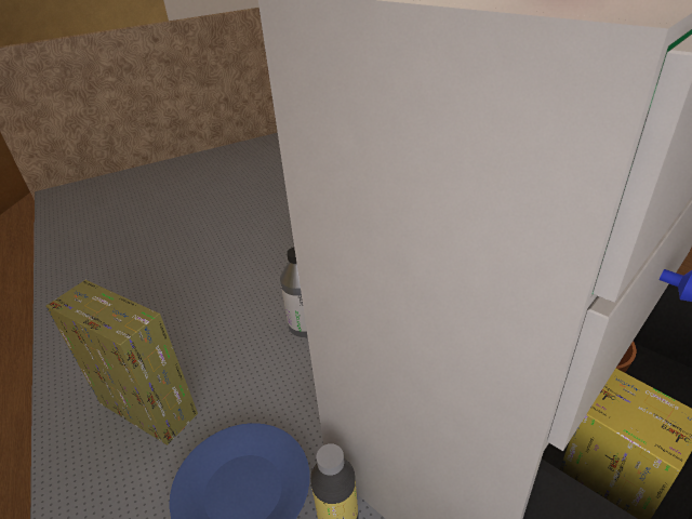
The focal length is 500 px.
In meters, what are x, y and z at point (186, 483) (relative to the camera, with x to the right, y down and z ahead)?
(-0.210, 0.296, 0.659)

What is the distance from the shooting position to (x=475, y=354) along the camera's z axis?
1.177 feet

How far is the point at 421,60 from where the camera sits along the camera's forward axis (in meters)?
0.274

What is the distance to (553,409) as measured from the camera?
0.331 m

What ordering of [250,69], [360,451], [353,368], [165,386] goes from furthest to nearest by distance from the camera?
[250,69], [165,386], [360,451], [353,368]

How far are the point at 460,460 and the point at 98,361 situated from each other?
49.8 cm

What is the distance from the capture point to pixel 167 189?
1368 mm

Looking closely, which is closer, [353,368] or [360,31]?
[360,31]

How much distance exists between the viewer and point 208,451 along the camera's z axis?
0.695 m

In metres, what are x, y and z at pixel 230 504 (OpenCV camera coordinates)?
(-0.149, 0.316, 0.645)

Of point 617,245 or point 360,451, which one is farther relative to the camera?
point 360,451

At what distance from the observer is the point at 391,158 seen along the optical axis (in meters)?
0.324

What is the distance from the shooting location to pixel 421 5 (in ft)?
0.847

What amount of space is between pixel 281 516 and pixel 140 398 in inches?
9.55

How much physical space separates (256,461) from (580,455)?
428 mm

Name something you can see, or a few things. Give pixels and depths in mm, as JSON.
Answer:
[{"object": "box", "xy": [630, 444], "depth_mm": 394}, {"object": "bottle", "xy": [334, 484], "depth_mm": 550}]

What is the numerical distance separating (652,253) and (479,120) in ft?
0.527

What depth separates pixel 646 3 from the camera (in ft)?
0.757
